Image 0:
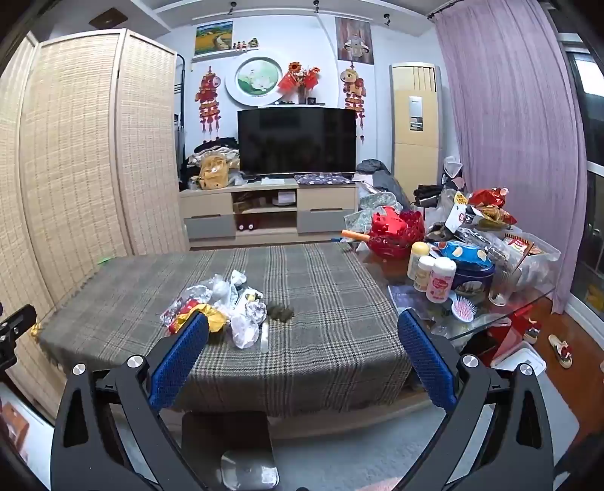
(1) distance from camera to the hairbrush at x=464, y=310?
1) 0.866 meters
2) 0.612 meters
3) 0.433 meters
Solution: 3
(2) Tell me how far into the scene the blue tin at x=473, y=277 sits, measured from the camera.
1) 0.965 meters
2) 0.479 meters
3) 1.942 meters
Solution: 2
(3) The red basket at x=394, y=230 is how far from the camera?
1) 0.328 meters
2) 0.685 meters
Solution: 2
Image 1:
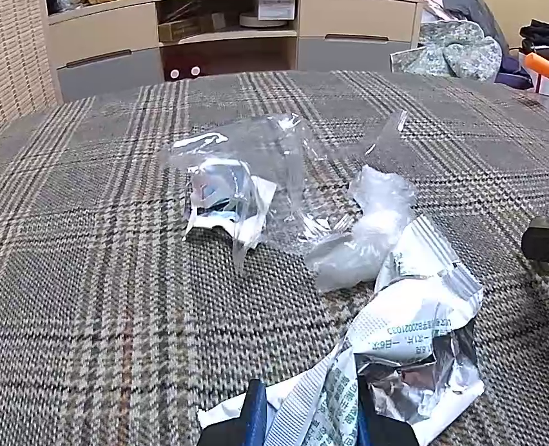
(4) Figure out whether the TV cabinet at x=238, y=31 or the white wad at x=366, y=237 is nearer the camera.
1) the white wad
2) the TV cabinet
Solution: 1
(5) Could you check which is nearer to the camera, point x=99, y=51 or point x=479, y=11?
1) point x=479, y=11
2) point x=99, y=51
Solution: 2
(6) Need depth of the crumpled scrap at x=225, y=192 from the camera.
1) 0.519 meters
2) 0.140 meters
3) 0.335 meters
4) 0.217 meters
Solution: 4
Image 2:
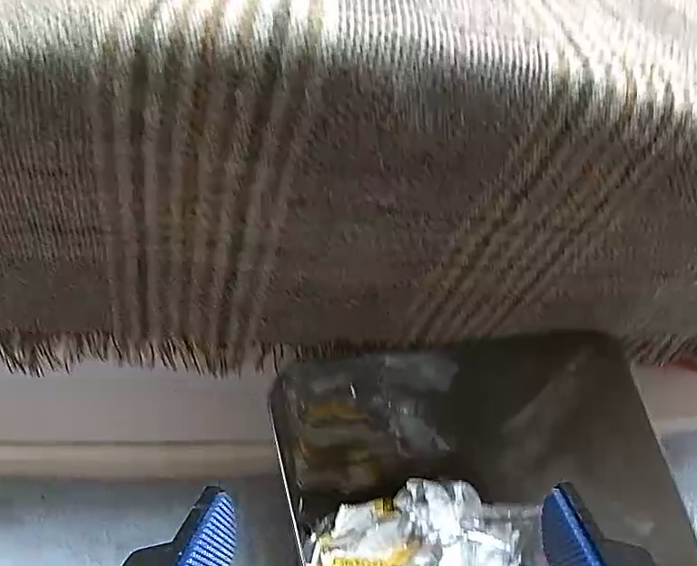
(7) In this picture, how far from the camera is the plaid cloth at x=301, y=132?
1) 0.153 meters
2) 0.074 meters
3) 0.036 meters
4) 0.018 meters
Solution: 1
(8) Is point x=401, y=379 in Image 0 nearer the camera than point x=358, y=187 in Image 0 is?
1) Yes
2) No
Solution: 1
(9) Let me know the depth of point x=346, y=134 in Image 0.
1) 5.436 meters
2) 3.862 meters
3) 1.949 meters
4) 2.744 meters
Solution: 3
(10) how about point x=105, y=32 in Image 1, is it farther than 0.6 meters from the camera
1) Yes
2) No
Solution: 1
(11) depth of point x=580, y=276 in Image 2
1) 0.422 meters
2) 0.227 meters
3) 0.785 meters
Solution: 2
